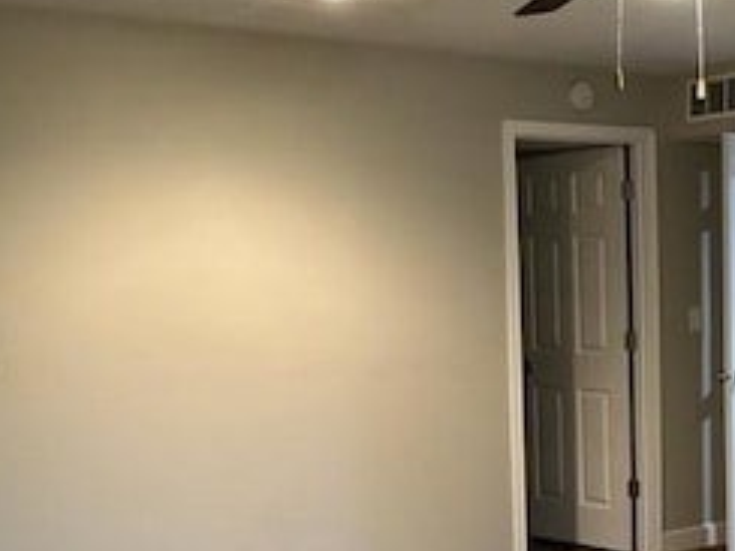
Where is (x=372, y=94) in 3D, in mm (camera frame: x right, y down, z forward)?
(31, -718, 5234)

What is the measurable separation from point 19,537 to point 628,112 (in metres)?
3.14

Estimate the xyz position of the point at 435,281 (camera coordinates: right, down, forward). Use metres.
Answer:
(0.29, 0.03, 5.38)

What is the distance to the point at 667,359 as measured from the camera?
19.4 ft

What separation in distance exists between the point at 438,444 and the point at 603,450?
1130 millimetres

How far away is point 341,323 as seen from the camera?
5.17m

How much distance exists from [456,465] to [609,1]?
212 cm

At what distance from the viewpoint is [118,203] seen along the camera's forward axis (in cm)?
477

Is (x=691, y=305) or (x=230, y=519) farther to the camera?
(x=691, y=305)

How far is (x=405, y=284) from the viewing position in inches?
209

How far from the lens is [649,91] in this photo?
19.4ft

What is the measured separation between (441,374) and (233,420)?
917 millimetres

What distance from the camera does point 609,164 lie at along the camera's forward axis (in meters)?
6.00

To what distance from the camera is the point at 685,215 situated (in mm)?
5987

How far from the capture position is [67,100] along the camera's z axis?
185 inches

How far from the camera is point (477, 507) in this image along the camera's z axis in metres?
5.45

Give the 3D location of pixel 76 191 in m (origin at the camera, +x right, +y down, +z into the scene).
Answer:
(-0.98, -0.28, 4.71)

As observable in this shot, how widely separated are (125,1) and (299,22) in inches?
24.6

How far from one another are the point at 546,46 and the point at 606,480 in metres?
2.17

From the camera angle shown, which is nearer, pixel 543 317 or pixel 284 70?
pixel 284 70
